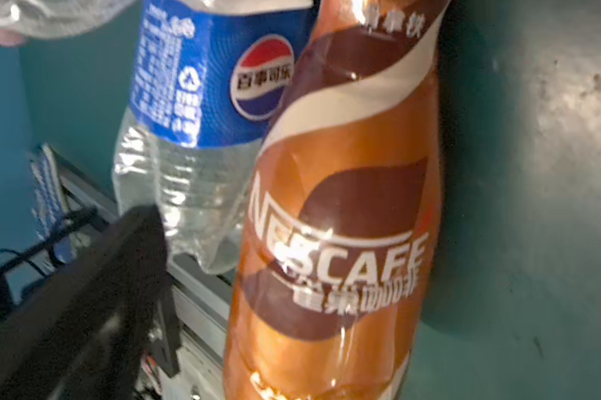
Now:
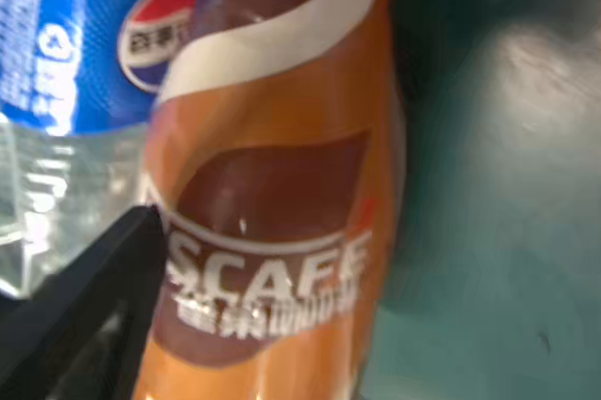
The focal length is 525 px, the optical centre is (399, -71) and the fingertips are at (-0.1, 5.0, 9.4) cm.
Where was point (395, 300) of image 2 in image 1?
[428, 311]
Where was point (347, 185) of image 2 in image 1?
[415, 197]
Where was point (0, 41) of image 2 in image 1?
[152, 79]
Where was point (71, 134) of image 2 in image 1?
[196, 147]
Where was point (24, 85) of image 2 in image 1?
[167, 110]
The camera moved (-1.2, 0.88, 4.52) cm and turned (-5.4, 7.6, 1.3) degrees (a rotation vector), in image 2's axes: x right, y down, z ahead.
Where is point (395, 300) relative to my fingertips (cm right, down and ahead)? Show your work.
In image 1: (428, 311)
Lens distortion: small
With the camera's turn undone = (428, 311) rotated by (5.4, -7.6, -1.3) degrees = (366, 240)
Shift in y = 240 - 300 = -60 px
Pixels from centre = 240 - (-71) = 311 px
Depth = (focal length * move down - pixels from centre * move ahead) / shift = (525 * 0.88 - 311 * 4.52) / (-60) = (462 - 1405.72) / (-60) = -943.72 / (-60) = 15.7 cm
Right of the camera ≈ -0.1 cm
Down from the camera ≈ 10.4 cm
From the fingertips = (right, down, depth) - fingertips = (-0.1, 10.4, 15.7) - (-0.1, 5.0, 9.4) = (0.0, 5.4, 6.3) cm
Between the fingers? no
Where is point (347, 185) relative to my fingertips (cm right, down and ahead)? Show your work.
In image 1: (415, 197)
Lens distortion: small, but non-square pixels can throw off triangulation
Depth by eye ≈ 9.5 cm
Right of the camera ≈ -1.0 cm
Down from the camera ≈ 4.4 cm
From the fingertips = (right, down, depth) - fingertips = (-1.0, 4.4, 9.5) - (-0.1, 5.0, 9.4) = (-0.9, -0.6, 0.1) cm
Between the fingers? yes
